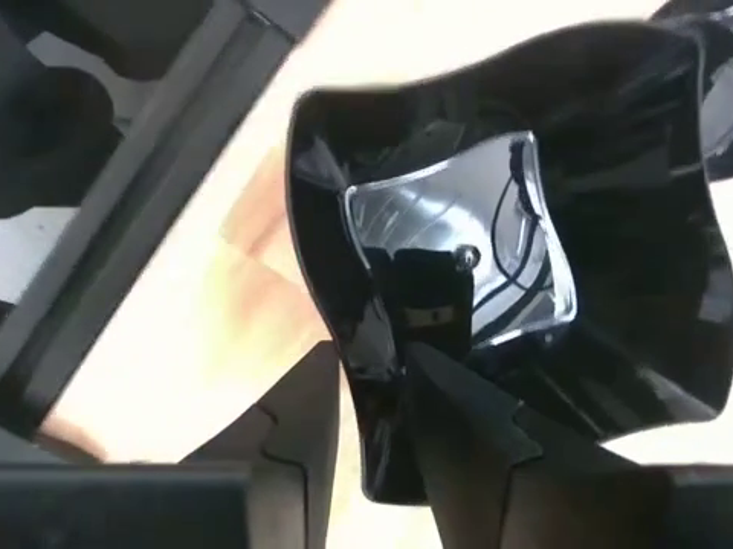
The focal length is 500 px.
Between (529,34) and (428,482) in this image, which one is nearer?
(428,482)

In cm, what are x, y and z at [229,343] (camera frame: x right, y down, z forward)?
(-3.4, 1.7, 12.2)

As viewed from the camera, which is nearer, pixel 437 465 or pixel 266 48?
pixel 437 465

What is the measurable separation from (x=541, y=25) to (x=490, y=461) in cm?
11.1

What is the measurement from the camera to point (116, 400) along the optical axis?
11.7 centimetres

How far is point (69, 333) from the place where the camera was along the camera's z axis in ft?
0.371

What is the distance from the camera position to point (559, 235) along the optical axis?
114mm

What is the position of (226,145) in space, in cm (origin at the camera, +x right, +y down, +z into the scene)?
(-3.3, -3.1, 11.7)

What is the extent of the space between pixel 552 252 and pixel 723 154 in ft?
0.187

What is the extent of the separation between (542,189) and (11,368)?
0.129m

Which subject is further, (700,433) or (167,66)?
(700,433)

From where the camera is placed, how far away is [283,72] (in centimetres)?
11.7

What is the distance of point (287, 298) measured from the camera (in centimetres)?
12.4

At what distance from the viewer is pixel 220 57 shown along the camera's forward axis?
114 mm

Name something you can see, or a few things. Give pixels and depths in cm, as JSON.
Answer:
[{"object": "square wavy plate", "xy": [524, 246], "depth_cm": 11.4}]

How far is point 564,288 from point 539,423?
51mm

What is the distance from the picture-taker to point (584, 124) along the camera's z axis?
0.358ft

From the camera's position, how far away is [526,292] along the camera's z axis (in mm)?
115
